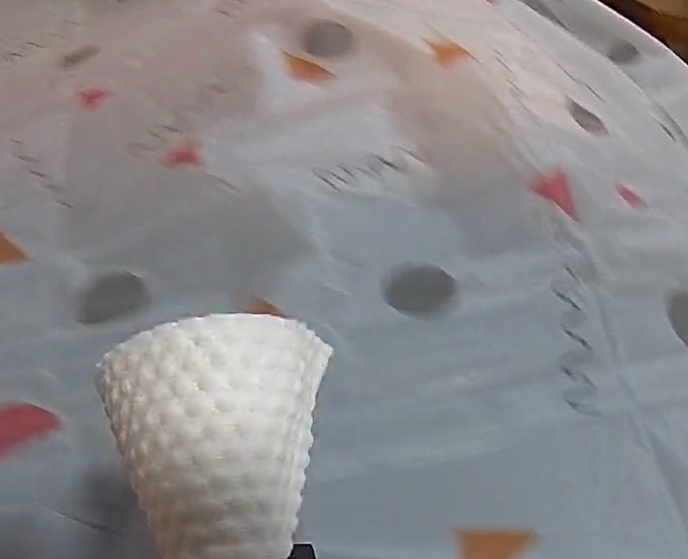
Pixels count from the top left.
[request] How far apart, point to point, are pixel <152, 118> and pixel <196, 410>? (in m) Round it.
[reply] approx 0.27 meters
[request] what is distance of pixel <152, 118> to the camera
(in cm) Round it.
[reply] Its depth is about 32 centimeters.
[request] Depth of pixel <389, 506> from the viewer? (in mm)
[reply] Around 192 millimeters.
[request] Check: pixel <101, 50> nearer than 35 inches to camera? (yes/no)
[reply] Yes
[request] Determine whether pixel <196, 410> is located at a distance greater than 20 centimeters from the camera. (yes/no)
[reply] No
